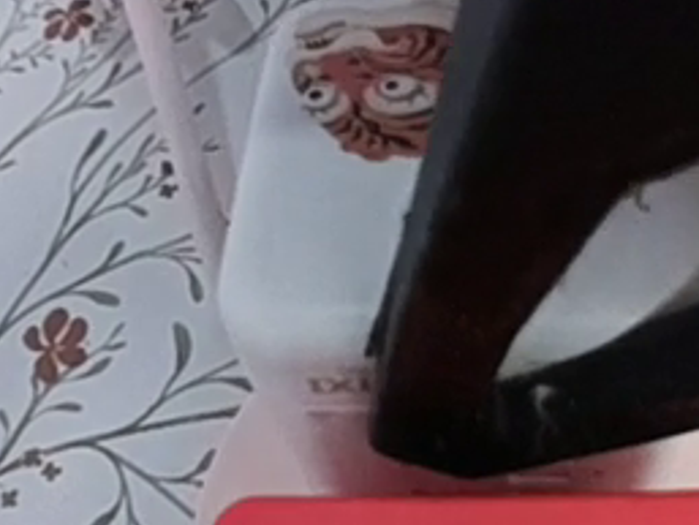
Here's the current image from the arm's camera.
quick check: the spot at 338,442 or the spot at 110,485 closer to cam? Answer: The spot at 338,442.
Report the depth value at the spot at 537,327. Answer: ~9.0 centimetres.
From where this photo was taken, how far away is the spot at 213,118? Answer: ~21.7 centimetres.
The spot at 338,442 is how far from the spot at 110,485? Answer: ~8.8 centimetres.
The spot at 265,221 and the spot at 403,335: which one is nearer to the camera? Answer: The spot at 403,335.
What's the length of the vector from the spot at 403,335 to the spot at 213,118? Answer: ~14.9 centimetres.
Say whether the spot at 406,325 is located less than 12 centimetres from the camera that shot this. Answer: Yes.
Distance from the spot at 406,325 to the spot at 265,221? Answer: ~3.1 centimetres.
